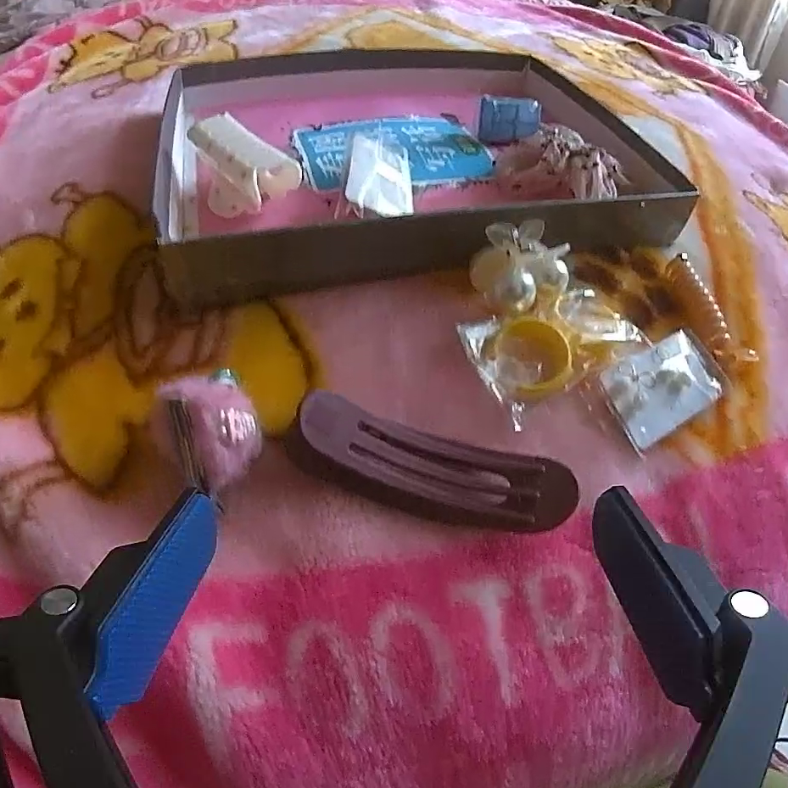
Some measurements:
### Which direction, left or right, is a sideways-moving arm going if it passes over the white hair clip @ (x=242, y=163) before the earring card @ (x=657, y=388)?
right

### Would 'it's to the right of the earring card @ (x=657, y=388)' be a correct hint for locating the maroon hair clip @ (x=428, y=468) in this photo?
no

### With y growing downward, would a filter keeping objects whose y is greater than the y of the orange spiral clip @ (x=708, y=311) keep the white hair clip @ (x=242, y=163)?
no

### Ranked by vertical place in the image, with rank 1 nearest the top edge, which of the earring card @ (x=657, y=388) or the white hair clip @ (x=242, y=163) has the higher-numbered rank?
the earring card

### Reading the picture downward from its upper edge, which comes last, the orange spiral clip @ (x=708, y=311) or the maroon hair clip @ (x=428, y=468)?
the maroon hair clip

